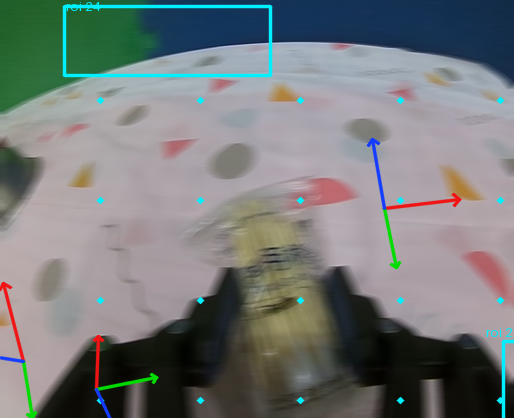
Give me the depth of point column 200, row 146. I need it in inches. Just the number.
7.9

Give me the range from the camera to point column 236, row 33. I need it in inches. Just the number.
13.0

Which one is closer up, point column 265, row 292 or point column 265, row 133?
point column 265, row 292

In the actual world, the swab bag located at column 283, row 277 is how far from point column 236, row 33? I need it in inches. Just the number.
14.1

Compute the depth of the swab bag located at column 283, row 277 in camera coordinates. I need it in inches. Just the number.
4.2

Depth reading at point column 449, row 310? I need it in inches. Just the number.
3.9

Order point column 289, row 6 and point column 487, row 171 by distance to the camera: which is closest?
point column 487, row 171

